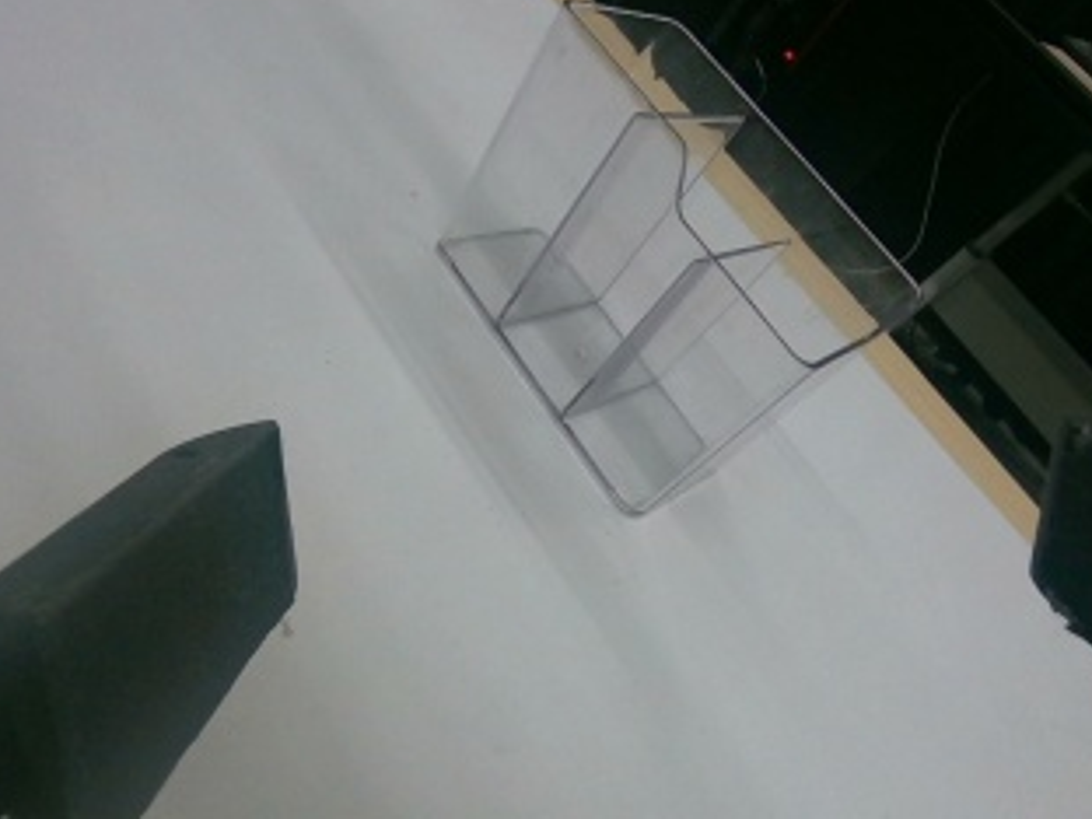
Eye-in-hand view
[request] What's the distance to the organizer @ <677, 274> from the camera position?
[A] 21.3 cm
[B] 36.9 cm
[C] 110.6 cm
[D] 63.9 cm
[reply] A
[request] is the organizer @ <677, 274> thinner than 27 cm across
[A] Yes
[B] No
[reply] A
